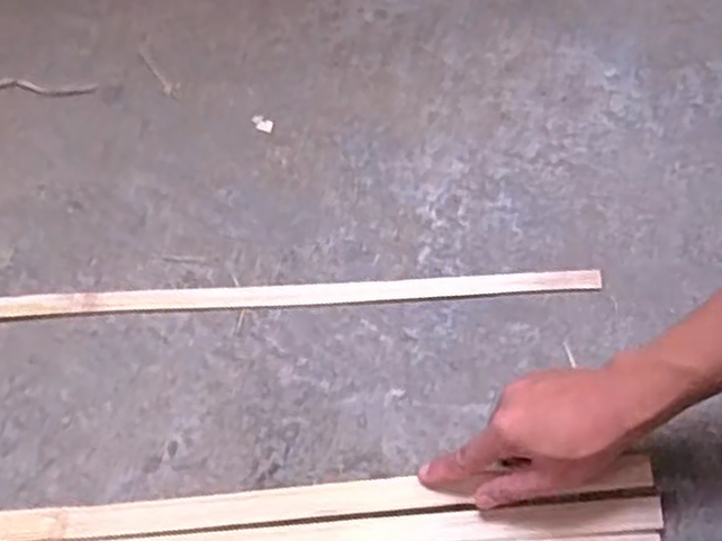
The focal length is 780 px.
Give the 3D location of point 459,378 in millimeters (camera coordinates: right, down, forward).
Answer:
(82, 86, 648)

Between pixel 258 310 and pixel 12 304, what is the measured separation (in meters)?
0.207

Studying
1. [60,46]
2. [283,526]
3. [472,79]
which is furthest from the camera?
[60,46]

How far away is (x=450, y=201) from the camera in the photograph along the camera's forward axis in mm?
695

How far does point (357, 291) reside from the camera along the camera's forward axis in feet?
2.232

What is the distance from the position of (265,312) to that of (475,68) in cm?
29.7

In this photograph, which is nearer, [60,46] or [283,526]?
[283,526]

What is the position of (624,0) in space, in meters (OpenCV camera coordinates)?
(0.261, -0.268, 0.721)

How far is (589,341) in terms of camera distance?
63.6 cm

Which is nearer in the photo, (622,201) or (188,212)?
(622,201)

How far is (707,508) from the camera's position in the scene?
0.579 m

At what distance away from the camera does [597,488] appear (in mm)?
577

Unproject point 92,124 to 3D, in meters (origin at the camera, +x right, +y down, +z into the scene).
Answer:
(-0.250, -0.143, 0.784)

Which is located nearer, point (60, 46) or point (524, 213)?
point (524, 213)

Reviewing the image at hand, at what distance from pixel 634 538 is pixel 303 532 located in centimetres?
24.6

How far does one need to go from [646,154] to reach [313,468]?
1.263 feet

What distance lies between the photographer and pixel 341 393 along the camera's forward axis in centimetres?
66.2

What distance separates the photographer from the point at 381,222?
701 millimetres

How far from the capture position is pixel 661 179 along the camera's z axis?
2.168ft

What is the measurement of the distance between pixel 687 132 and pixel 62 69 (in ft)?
2.009

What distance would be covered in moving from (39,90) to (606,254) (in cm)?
56.9

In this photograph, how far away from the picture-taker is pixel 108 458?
68.4 centimetres

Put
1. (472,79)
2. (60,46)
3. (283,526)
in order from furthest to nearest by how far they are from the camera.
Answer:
(60,46) → (472,79) → (283,526)
